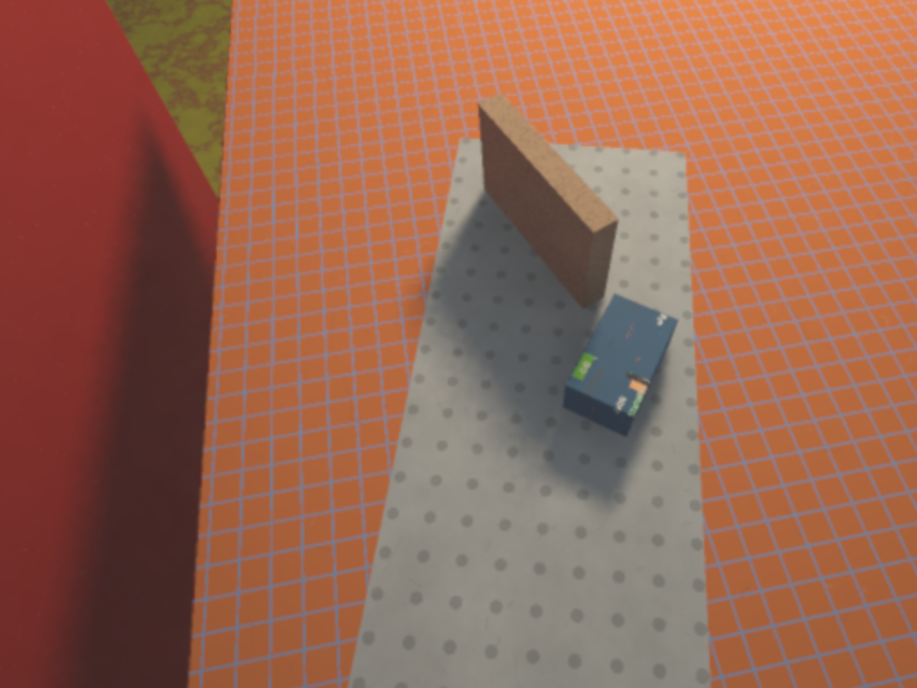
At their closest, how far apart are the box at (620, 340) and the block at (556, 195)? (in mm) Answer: approx. 18 mm
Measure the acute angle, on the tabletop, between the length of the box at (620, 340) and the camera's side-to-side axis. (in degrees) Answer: approx. 60 deg
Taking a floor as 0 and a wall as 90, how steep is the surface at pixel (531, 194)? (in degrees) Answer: approx. 90 deg
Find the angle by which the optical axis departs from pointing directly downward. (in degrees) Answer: approx. 30 deg
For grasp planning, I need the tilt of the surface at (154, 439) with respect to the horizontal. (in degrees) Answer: approx. 90 deg
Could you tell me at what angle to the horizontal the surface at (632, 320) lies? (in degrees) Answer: approx. 0 deg
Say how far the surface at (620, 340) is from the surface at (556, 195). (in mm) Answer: approx. 113 mm
